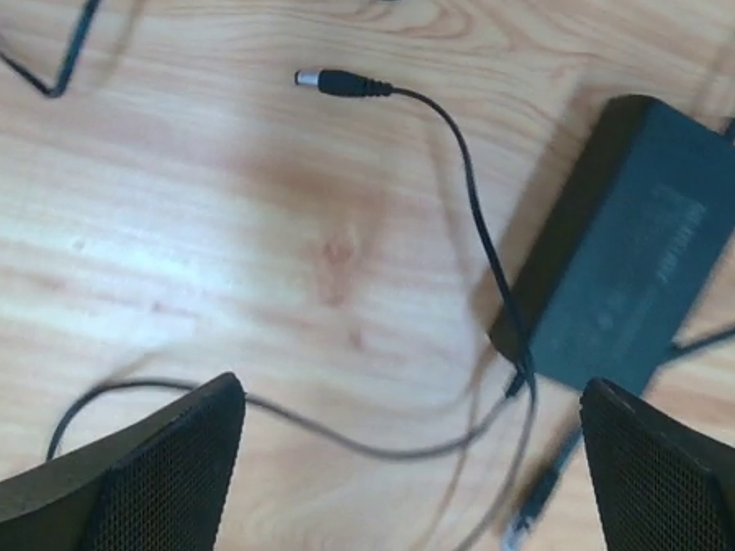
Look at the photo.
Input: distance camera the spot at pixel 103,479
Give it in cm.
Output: 8.7 cm.
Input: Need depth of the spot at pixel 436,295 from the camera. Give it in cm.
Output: 25.6 cm.
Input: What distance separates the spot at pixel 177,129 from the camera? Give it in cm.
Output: 23.3 cm.
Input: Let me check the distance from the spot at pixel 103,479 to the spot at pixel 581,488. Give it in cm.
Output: 24.8 cm.
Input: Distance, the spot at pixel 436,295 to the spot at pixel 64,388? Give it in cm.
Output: 14.8 cm.
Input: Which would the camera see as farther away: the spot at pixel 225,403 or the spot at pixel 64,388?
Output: The spot at pixel 64,388.
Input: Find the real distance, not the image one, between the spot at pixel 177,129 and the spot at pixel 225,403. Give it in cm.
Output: 13.0 cm.
